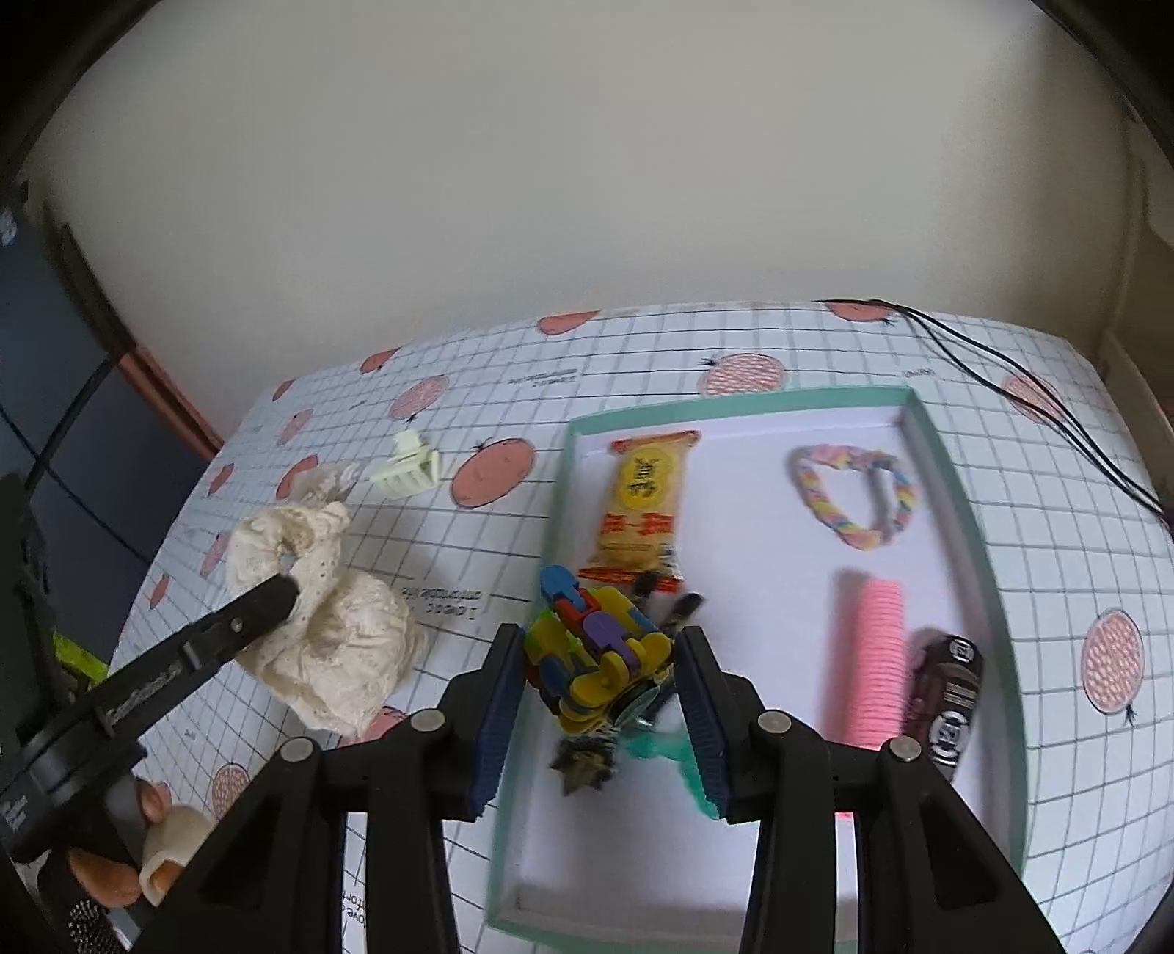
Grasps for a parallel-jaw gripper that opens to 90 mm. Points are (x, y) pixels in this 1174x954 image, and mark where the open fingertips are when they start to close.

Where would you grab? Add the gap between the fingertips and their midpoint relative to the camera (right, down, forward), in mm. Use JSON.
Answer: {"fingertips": [[377, 504], [445, 444]], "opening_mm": 76, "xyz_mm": [-152, -36, 351]}

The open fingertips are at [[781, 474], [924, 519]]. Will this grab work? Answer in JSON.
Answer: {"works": true}

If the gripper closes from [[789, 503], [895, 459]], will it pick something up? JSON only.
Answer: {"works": true}

